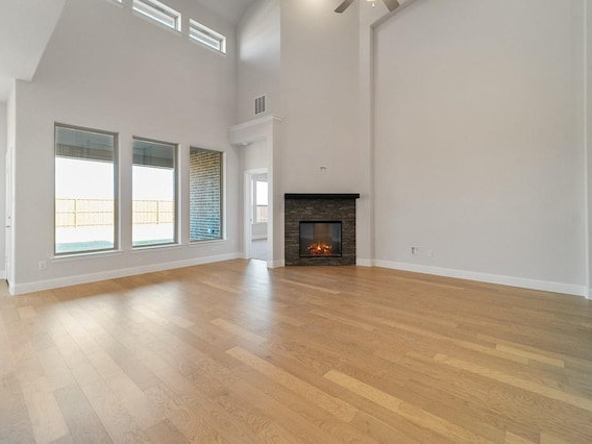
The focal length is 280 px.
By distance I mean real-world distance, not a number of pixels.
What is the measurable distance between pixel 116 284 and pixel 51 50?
12.2ft

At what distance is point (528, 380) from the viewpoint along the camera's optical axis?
1.90 meters

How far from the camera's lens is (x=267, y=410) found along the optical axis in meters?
1.68

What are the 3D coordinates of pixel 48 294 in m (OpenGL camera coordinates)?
(-3.55, -1.04, -4.21)

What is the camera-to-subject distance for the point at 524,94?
411cm

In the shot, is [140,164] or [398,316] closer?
[398,316]

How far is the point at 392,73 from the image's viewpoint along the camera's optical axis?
555cm

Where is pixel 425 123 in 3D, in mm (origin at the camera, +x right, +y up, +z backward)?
(2397, 1813, -5129)

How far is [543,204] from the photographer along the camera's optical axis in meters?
3.99

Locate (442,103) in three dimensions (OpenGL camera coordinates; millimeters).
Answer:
(2596, 2090, -4914)

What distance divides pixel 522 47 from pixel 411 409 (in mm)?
5216

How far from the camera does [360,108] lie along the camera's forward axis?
594cm

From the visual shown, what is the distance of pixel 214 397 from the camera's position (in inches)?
71.4

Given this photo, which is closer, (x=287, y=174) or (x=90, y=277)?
(x=90, y=277)

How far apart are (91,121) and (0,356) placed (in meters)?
3.87

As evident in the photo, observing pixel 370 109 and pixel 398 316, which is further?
pixel 370 109

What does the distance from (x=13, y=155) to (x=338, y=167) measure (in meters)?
5.37

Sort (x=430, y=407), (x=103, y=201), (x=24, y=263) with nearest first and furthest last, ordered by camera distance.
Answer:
(x=430, y=407) < (x=24, y=263) < (x=103, y=201)

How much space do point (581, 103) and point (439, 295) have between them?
10.5 ft

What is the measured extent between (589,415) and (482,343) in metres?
0.90

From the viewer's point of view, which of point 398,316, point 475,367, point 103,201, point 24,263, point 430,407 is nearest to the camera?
point 430,407

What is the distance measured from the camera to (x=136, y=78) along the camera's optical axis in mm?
5373

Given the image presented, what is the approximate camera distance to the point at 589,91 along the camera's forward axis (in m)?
3.52
